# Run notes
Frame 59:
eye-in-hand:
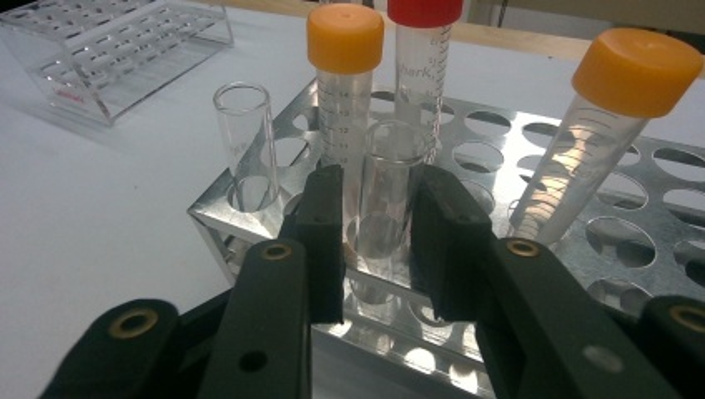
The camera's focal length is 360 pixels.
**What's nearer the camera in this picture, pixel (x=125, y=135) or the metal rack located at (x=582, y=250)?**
metal rack located at (x=582, y=250)

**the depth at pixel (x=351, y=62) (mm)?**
94

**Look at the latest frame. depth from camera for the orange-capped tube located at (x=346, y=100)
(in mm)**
104

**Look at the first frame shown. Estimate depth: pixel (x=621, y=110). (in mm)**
78

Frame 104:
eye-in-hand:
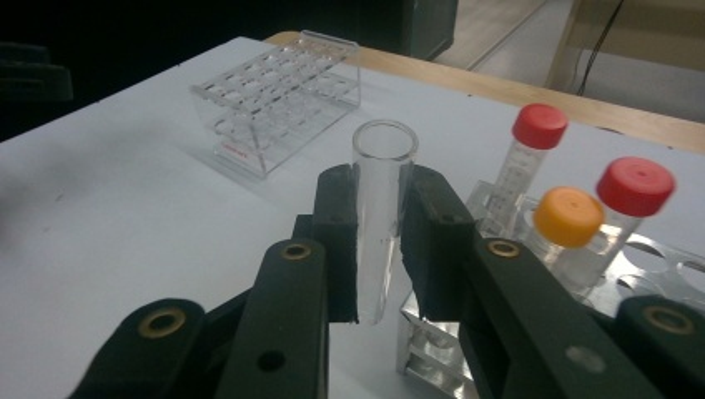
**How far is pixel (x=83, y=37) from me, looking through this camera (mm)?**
675

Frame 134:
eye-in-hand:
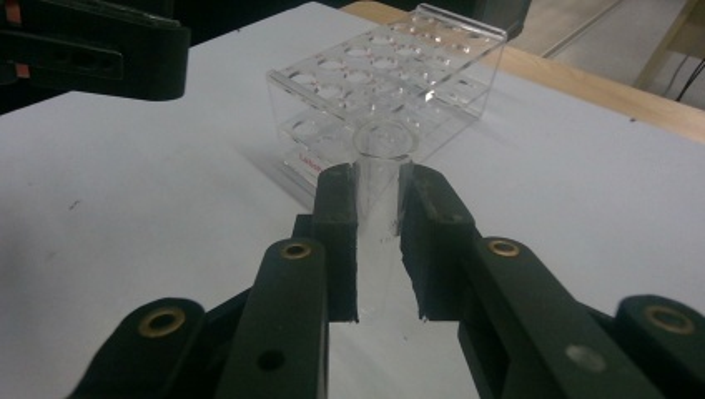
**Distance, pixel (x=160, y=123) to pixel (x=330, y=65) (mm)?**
164

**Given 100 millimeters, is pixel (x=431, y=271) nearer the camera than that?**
Yes.

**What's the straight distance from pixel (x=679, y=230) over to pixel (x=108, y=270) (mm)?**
354

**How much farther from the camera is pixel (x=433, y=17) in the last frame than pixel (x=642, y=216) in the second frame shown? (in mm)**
155

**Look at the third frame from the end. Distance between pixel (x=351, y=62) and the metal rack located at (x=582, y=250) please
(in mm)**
87

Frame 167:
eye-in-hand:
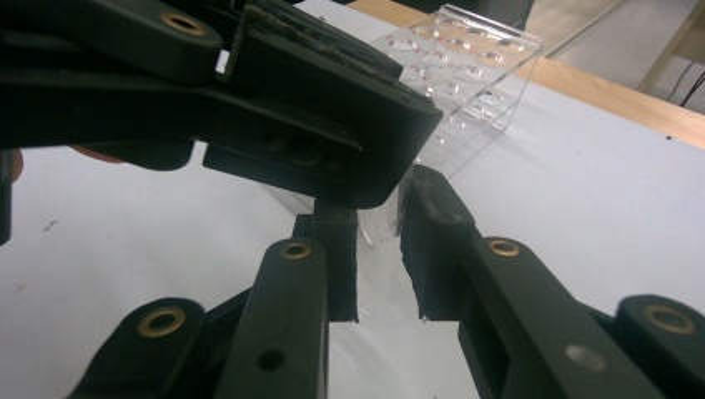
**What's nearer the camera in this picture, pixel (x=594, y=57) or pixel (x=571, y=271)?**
pixel (x=571, y=271)

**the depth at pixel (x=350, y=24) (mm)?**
407

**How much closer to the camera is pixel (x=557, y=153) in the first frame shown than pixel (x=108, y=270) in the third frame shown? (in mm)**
114

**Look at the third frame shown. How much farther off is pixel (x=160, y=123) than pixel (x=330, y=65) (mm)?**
68

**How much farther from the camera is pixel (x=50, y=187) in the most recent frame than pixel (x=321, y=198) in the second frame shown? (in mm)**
144

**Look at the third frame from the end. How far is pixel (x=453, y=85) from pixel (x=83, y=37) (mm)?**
685

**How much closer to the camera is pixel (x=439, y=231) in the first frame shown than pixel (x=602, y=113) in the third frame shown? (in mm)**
237

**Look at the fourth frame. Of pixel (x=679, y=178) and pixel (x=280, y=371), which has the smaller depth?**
pixel (x=280, y=371)

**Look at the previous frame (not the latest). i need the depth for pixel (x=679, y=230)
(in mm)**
231

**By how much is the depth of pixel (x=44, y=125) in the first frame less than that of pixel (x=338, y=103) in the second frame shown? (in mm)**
130

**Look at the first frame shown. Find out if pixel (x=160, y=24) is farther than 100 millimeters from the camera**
Yes.

